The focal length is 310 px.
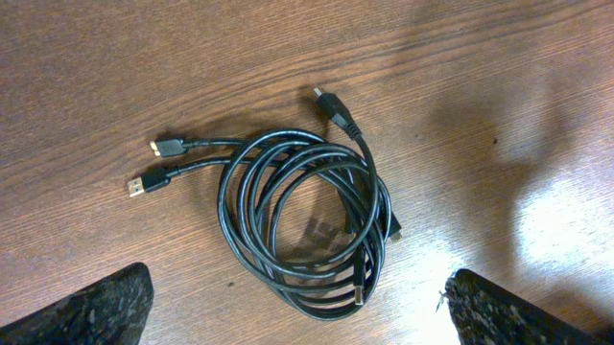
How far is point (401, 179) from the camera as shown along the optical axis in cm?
27.3

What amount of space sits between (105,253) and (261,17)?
22.5 centimetres

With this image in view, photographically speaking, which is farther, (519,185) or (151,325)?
(519,185)

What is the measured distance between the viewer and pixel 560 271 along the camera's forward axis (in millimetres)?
299

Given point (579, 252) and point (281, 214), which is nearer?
point (281, 214)

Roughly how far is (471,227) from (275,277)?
183 mm

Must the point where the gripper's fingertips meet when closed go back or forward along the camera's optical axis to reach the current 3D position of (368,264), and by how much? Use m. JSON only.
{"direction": "forward", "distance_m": 0.152}

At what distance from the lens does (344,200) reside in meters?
0.26

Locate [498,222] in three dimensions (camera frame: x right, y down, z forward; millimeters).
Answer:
(177, 46, 288)

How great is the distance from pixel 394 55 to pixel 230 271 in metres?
0.23

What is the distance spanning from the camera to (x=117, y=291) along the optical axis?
0.249ft

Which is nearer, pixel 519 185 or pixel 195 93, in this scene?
pixel 195 93

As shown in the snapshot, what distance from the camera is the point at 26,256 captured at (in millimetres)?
235

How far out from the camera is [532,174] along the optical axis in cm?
29.0

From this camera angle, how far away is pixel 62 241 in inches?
9.35

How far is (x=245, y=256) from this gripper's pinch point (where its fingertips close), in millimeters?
152

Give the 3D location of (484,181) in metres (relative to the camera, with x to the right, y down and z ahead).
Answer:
(0.161, 0.008, 0.284)

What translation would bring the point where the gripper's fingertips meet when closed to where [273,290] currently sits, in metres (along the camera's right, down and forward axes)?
(-0.026, 0.061, 0.154)

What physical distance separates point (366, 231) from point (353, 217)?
0.102 ft

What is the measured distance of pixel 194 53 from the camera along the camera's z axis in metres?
0.24

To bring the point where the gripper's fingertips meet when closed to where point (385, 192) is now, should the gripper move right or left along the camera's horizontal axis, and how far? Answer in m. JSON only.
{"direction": "right", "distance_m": 0.061}

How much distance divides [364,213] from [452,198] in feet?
0.31

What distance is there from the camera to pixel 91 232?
0.788ft

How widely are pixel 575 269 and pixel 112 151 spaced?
1.417 feet

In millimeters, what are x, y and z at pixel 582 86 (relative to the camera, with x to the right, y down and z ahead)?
(261, -82, 293)
